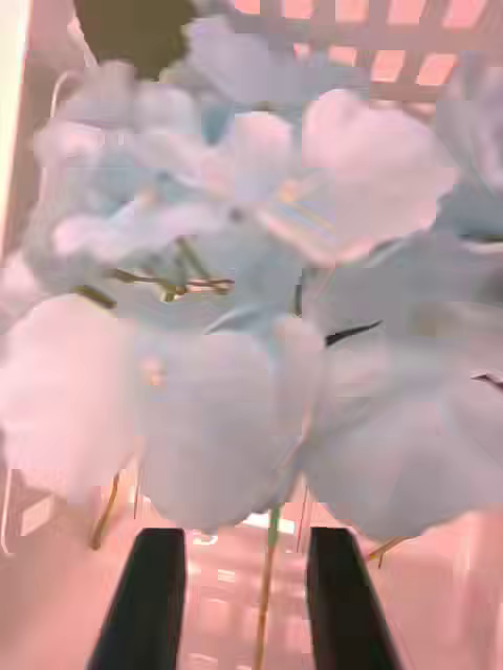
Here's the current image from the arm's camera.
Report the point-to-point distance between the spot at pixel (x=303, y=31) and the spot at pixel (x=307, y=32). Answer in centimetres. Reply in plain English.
I'd say 0.2cm.
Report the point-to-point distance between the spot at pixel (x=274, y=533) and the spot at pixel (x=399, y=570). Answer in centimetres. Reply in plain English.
I'd say 8.0cm.
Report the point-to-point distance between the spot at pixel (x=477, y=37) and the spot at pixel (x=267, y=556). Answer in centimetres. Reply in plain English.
I'd say 30.3cm.
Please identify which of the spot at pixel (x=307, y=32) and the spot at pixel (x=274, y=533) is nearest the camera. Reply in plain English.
That's the spot at pixel (x=307, y=32).
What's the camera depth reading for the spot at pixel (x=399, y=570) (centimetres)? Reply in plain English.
Approximately 25.1cm.
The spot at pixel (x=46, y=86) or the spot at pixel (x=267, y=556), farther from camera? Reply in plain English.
I think the spot at pixel (x=267, y=556).
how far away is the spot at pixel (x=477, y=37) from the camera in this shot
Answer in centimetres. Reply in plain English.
Looks like 19.0cm.
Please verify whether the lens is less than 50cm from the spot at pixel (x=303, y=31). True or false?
true
